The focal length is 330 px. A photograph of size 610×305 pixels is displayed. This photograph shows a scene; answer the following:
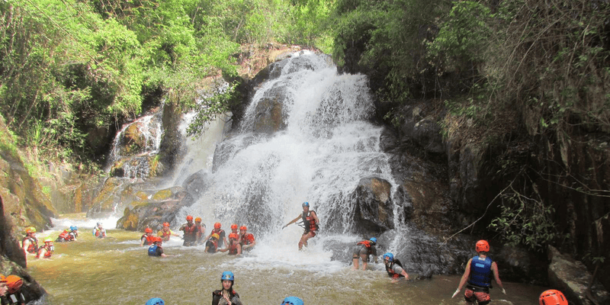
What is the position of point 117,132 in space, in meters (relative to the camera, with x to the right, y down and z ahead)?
(-10.90, -1.18, 19.50)

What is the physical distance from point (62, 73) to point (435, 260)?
17827 mm

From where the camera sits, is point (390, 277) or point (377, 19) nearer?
point (390, 277)

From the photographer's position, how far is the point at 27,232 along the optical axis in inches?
312

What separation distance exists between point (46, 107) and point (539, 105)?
20.1m

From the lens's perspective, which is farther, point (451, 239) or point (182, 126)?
point (182, 126)

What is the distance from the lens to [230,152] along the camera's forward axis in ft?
46.1

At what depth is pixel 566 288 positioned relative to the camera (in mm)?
4895

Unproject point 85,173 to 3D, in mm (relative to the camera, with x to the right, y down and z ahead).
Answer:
(-12013, 1145, 18281)

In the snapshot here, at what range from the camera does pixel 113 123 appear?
65.1 ft

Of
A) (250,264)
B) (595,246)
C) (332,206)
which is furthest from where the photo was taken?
(332,206)

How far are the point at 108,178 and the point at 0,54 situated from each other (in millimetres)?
6588

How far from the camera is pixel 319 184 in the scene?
411 inches

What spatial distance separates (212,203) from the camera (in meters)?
11.9

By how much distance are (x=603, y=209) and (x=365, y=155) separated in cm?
687

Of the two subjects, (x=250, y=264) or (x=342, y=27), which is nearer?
(x=250, y=264)

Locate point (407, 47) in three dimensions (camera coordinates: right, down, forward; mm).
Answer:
(3006, -3073, 9812)

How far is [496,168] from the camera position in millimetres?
6957

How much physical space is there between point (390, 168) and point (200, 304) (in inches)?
268

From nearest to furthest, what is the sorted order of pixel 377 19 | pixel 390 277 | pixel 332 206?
pixel 390 277
pixel 332 206
pixel 377 19

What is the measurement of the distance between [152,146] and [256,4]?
14.5m

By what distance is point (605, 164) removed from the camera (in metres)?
4.59

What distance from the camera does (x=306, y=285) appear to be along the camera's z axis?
5879 mm
